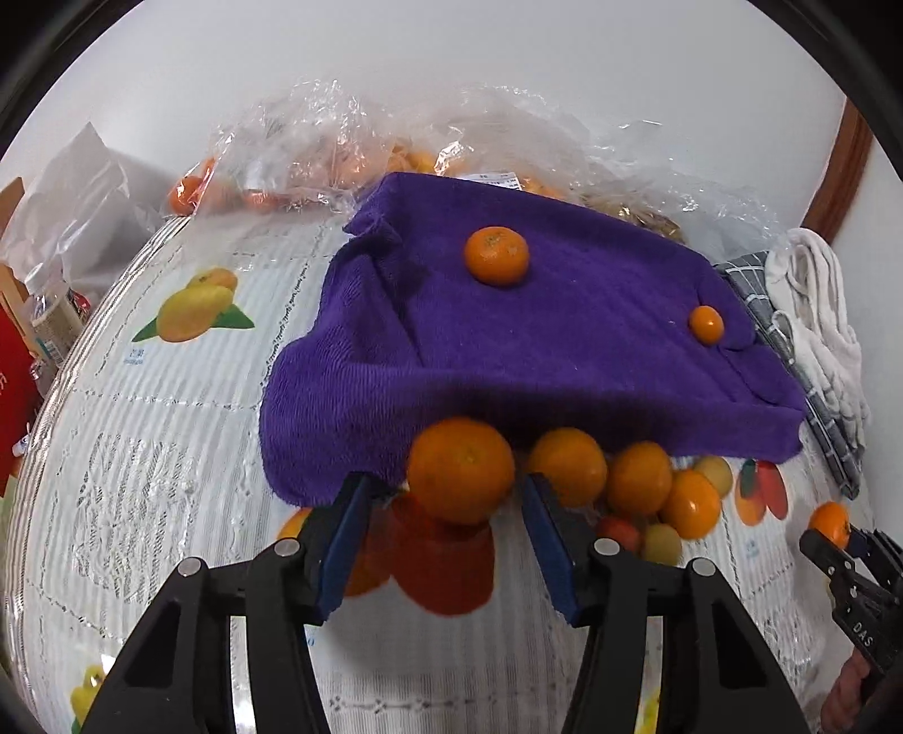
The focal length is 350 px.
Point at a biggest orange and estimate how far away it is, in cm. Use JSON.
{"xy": [460, 475], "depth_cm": 11.1}
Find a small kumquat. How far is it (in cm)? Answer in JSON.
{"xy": [705, 323], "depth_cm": 21.4}
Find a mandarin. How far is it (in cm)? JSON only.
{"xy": [496, 254], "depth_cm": 19.2}
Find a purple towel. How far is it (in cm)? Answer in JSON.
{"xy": [536, 345], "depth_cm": 18.6}
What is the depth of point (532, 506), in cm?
10.0
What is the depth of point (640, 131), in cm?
24.0
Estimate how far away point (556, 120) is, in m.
0.258
